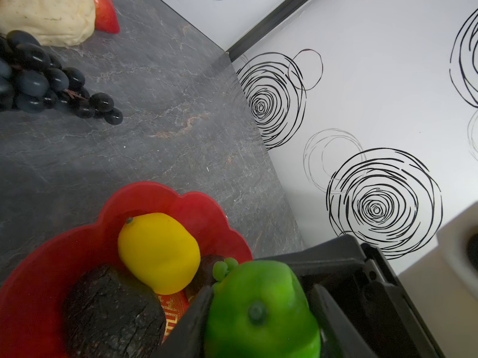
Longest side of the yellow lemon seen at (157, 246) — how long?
3.2 in.
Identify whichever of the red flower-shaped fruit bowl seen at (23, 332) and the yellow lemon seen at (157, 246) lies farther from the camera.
The yellow lemon.
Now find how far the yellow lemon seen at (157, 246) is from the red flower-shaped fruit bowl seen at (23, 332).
3.2 in.
